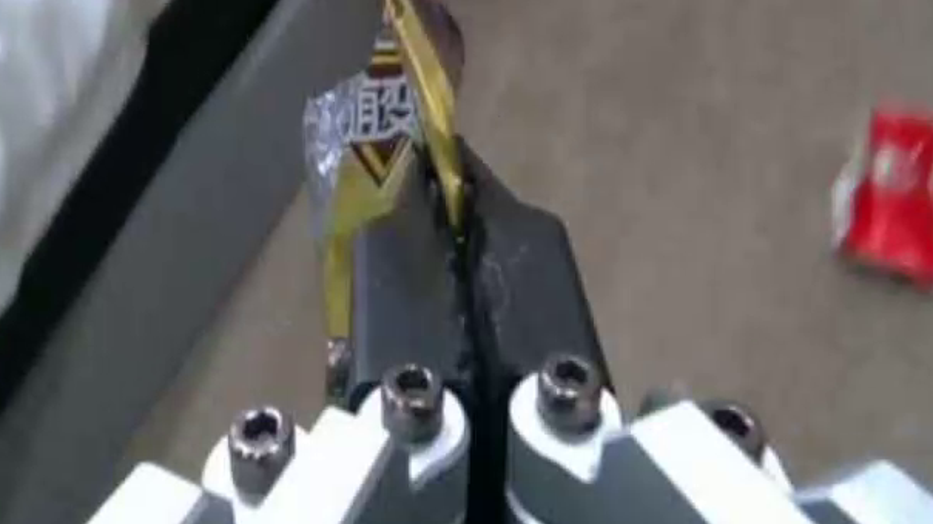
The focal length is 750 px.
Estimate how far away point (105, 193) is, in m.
0.997
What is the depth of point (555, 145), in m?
1.010
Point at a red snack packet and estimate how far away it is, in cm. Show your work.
Location: (898, 191)
Edges: (891, 110), (891, 275)
Apparent span = 275 - 110 = 165 px
Real span ~ 14.5 cm
Depth = focal length * real span / apparent span = 750 * 14.5 / 165 = 65.9 cm
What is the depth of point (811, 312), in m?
0.690
